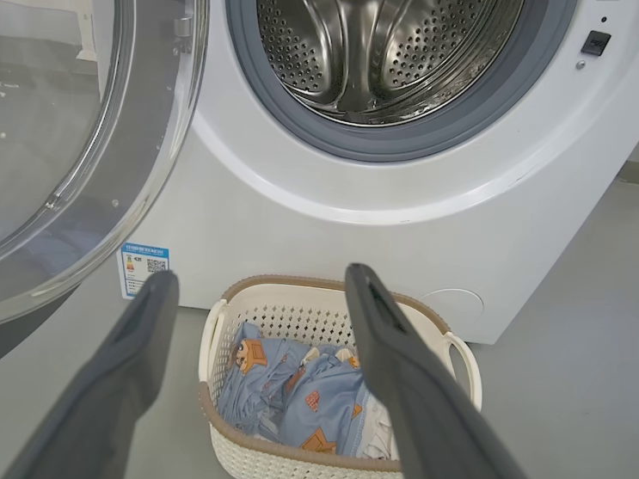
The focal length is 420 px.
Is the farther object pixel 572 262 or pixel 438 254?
pixel 572 262

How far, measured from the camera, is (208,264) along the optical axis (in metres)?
0.55

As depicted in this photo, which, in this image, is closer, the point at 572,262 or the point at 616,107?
the point at 616,107

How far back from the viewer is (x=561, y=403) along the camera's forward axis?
645mm

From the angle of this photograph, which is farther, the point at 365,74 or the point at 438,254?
the point at 365,74

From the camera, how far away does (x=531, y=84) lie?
43.3cm

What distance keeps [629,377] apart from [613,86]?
502 mm

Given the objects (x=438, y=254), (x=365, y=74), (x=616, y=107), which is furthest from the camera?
(x=365, y=74)

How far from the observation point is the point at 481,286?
23.22 inches

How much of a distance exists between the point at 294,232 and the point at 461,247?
206 mm

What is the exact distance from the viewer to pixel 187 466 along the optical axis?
0.47 meters

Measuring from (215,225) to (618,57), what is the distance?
45.0 cm

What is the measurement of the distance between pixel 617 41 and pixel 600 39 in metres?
0.02

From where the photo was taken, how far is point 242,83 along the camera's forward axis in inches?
15.98

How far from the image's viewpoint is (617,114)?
43.8cm

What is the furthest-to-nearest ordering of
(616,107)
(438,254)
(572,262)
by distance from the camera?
(572,262) > (438,254) > (616,107)

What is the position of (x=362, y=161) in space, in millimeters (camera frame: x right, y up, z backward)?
(48, 88, -481)

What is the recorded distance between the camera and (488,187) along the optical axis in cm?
50.1

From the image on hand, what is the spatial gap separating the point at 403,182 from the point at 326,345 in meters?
0.23

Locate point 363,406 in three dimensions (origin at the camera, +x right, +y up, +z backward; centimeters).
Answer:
(4.8, -18.7, -50.0)

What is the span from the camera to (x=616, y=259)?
971 mm

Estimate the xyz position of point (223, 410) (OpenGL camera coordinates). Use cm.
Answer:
(-10.6, -18.8, -47.3)

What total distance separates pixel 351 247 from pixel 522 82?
0.839 feet
